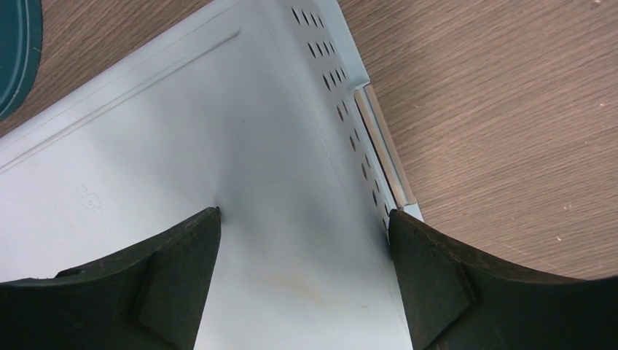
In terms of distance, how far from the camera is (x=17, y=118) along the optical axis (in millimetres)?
254

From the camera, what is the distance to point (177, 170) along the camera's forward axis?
0.139m

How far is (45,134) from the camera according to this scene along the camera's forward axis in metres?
0.150

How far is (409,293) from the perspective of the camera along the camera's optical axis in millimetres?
117

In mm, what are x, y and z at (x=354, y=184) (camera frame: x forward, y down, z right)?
(128, 3, 19)

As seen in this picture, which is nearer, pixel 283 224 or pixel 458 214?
pixel 283 224

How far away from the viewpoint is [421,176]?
0.205 metres

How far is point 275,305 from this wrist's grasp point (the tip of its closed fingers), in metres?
0.046

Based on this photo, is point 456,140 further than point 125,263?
Yes

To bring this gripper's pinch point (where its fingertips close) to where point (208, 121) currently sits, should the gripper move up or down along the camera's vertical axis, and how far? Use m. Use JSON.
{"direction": "up", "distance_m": 0.040}

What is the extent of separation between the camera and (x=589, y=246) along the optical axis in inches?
7.85

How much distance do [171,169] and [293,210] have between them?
58 mm

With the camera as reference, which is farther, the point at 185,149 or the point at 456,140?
the point at 456,140

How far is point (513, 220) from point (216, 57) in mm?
202

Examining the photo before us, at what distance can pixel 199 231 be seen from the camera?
0.395 ft

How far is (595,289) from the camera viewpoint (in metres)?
0.043

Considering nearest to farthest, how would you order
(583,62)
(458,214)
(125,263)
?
(125,263) → (583,62) → (458,214)

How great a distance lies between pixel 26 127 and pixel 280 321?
15.6 cm

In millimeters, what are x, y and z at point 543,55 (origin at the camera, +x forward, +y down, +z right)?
(167, -65, 126)

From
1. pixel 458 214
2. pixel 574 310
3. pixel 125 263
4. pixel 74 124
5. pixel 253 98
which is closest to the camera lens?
pixel 574 310

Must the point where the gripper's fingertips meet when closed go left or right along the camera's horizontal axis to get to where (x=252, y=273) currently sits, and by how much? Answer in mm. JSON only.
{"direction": "left", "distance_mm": 24}

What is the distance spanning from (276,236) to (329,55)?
9.1cm

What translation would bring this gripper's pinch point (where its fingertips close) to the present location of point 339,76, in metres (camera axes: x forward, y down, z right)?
(0.010, -0.069, 0.018)

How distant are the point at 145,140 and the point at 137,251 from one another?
65 millimetres

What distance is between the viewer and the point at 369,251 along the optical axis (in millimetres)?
132

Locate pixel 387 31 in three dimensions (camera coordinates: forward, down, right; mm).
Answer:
(178, -83, 45)

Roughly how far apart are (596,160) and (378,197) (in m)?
0.137
